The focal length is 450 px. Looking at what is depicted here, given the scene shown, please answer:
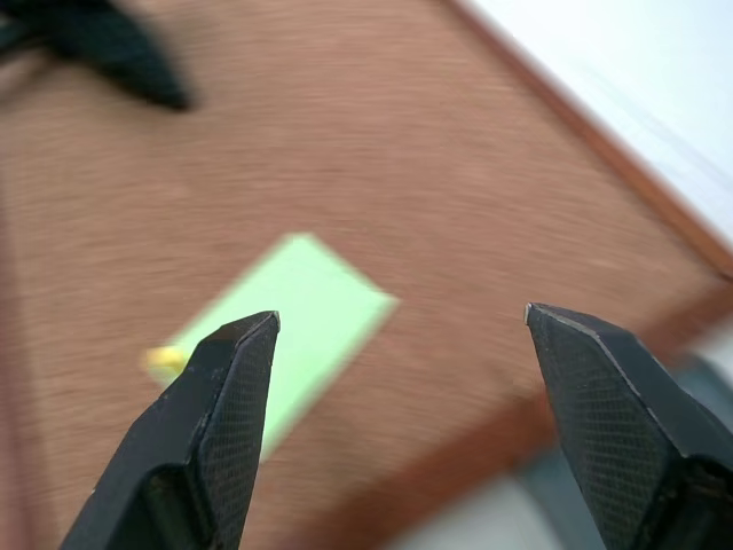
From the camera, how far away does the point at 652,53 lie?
273 mm

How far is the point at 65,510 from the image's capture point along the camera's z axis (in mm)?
136

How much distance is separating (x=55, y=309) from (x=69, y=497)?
0.224 ft

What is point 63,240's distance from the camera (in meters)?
0.183

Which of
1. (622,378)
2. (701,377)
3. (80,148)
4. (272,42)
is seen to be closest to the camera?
(622,378)

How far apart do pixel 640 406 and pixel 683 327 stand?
0.476ft

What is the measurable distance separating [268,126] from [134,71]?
6.8 cm

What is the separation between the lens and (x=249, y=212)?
0.195m

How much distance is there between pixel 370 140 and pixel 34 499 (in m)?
0.189

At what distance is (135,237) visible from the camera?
0.186 m

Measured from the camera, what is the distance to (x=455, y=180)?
0.211 m

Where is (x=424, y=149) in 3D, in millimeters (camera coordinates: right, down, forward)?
(31, -62, 219)

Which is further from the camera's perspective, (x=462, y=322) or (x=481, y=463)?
(x=462, y=322)

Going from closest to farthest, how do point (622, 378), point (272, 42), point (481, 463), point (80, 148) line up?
point (622, 378)
point (481, 463)
point (80, 148)
point (272, 42)

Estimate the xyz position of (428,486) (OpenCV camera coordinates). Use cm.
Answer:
(2.2, 6.7, 14.4)

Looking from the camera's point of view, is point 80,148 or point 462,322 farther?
point 80,148

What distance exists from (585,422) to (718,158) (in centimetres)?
22.9

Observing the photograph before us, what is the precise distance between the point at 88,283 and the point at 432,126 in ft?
0.562

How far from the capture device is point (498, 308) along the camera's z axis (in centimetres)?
17.9

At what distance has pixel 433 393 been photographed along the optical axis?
16.1 cm

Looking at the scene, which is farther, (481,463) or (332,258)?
(332,258)

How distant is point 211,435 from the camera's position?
0.063 m

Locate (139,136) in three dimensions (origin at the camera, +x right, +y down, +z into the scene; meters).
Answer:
(-0.106, -0.067, 0.214)
